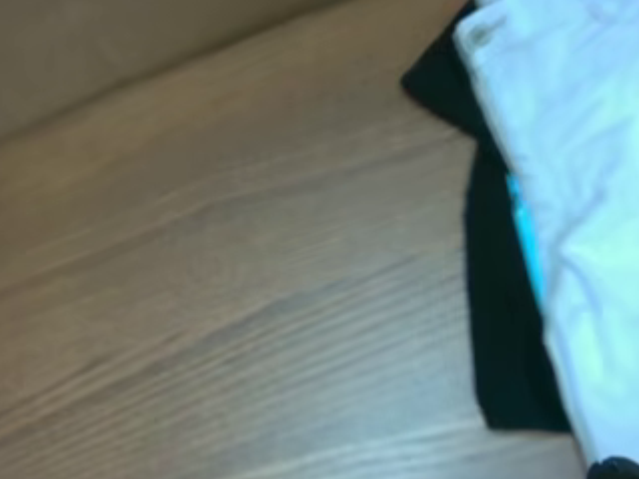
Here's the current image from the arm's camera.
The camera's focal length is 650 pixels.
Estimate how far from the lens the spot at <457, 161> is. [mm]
525 mm
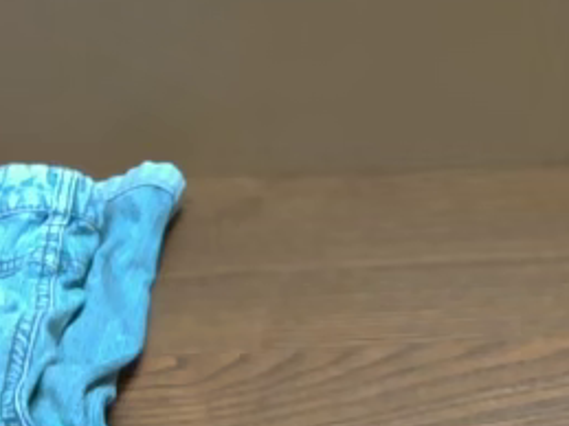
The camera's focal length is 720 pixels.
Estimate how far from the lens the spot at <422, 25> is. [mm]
557 mm
